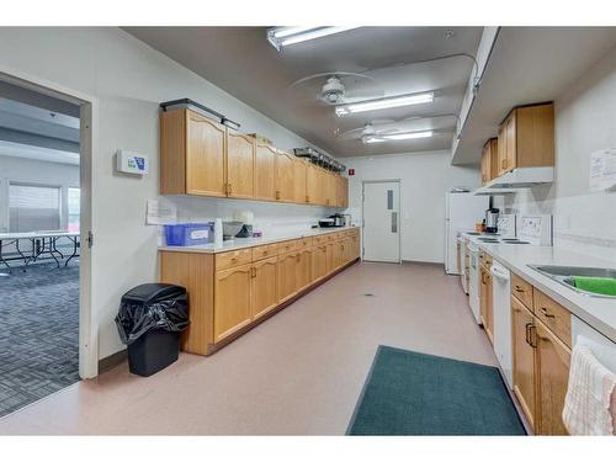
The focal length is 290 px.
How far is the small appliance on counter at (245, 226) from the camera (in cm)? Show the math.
Edges: (243, 210), (243, 237)
Physical span ≈ 33.5 cm
Apparent span = 237 - 210 = 27 px
Depth = focal length * physical span / apparent span = 290 * 33.5 / 27 = 359.8 cm
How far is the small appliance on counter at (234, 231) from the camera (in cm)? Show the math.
Edges: (222, 224), (244, 224)
Physical span ≈ 26.3 cm
Apparent span = 244 - 222 = 22 px
Depth = focal length * physical span / apparent span = 290 * 26.3 / 22 = 346.7 cm
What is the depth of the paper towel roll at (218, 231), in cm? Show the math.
Edges: (218, 218), (218, 248)
Physical span ≈ 30.0 cm
Apparent span = 248 - 218 = 30 px
Depth = focal length * physical span / apparent span = 290 * 30.0 / 30 = 290.0 cm
